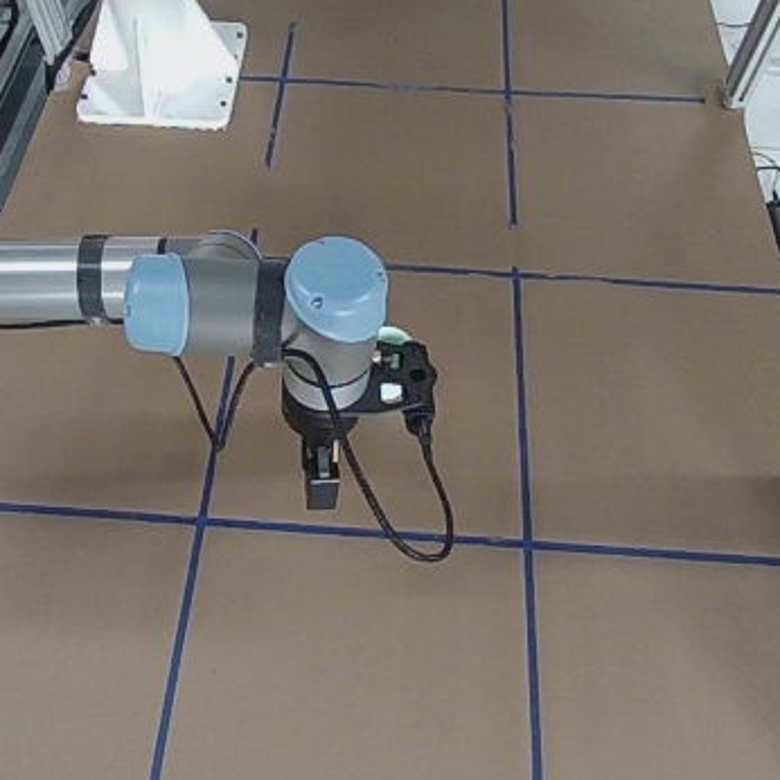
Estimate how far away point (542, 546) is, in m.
1.00
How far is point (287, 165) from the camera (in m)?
1.37
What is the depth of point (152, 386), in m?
1.13
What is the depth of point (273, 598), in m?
0.97
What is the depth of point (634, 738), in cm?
89.0
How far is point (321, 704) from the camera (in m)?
0.91
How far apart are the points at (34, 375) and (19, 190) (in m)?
0.35
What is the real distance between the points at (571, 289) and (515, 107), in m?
0.39
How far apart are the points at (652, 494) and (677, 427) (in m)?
0.11
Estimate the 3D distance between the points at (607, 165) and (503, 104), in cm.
21.2
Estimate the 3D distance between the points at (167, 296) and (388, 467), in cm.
54.4
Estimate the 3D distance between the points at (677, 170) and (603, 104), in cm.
18.1
